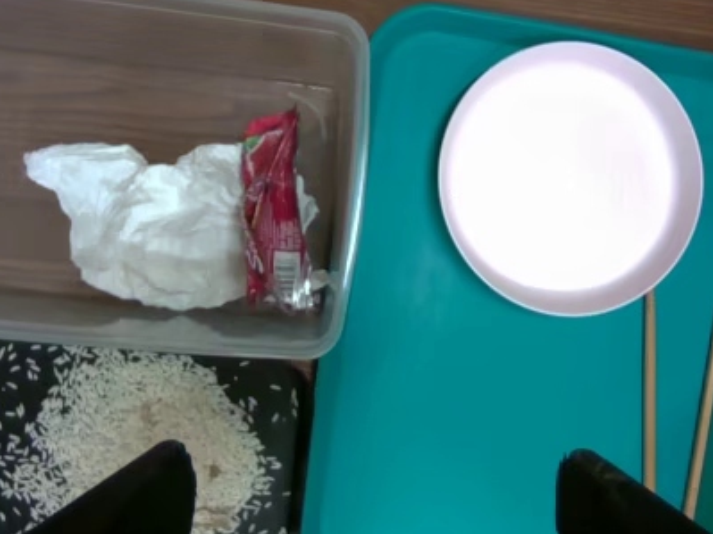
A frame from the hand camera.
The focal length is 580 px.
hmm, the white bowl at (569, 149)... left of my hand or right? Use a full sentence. Relative to my fingers, the white bowl at (569, 149) is on my right.
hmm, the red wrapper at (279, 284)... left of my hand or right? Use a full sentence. Relative to my fingers, the red wrapper at (279, 284) is on my left.
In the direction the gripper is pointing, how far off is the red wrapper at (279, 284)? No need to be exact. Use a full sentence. Moving straight along its axis, the tool tip reaches the level of the red wrapper at (279, 284) after 10 inches.
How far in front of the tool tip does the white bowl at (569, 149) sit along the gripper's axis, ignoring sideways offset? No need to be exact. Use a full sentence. Looking down the gripper's axis, the fingertips are behind the white bowl at (569, 149) by 13 inches.
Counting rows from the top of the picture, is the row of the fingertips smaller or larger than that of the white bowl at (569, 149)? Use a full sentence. The row number is larger for the fingertips.
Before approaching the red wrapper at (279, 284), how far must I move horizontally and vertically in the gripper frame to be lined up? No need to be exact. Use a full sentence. Aligning the claw with the red wrapper at (279, 284) in the gripper's own frame takes 2 inches left and 4 inches down.
